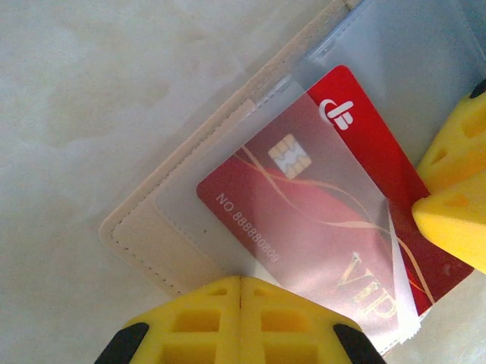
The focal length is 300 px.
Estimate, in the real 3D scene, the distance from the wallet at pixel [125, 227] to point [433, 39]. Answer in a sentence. Going straight from the wallet at pixel [125, 227] to point [433, 39] covers 11.3 centimeters.
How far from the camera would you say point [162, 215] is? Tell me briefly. Looking through the camera, point [162, 215] is about 8.8 centimeters away.
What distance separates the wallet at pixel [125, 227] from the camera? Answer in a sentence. The picture puts the wallet at pixel [125, 227] at a depth of 8.6 centimeters.
